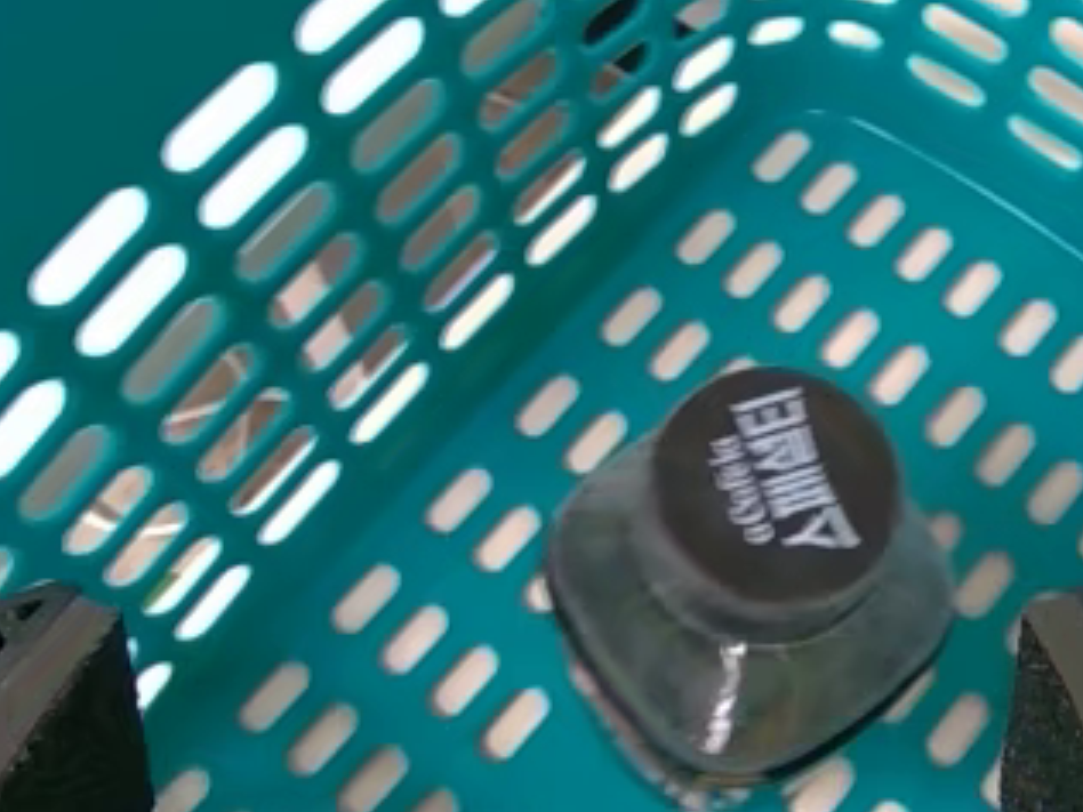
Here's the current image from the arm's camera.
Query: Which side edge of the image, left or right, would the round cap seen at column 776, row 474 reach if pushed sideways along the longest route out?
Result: left
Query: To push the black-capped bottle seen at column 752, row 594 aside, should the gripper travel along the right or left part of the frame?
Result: right
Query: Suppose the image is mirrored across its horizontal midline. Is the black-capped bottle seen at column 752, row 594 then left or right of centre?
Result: right
